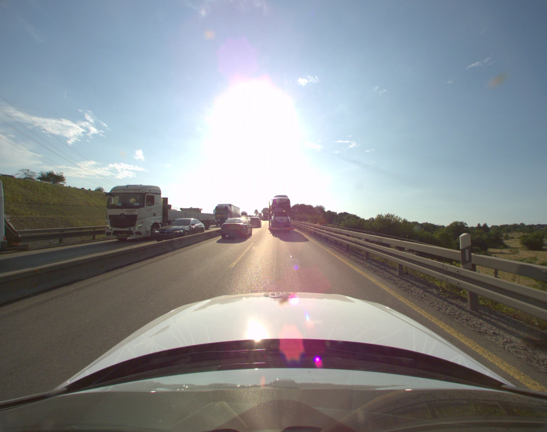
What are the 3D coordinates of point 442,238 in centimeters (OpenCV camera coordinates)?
(3747, 529, 4655)

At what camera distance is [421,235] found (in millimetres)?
54142

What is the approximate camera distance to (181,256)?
25.9 feet

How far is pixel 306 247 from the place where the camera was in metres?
10.4

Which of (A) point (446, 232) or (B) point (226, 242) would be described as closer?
(B) point (226, 242)

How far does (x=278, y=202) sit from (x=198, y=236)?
8.80m

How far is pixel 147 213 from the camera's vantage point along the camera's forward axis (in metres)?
13.2

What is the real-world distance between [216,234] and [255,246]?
22.1ft

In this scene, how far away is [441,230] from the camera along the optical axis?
48.1 meters

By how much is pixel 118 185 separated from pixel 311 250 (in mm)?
12951

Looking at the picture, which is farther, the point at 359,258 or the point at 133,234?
the point at 133,234

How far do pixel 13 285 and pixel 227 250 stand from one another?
622cm

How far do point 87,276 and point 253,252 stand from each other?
5154 millimetres

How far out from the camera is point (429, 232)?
47137 mm

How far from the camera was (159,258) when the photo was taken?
299 inches

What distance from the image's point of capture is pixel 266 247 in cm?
989

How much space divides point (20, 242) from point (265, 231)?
51.5 ft

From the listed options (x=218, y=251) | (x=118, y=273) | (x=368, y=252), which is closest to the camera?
(x=118, y=273)

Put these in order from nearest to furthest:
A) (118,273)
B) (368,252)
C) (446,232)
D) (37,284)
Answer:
(37,284)
(118,273)
(368,252)
(446,232)

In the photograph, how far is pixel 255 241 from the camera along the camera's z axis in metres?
12.6

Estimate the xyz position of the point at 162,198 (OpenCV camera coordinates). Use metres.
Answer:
(-8.70, -1.21, 15.47)

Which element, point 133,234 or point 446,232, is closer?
point 133,234

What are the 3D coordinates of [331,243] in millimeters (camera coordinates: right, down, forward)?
(3073, 1622, 11653)
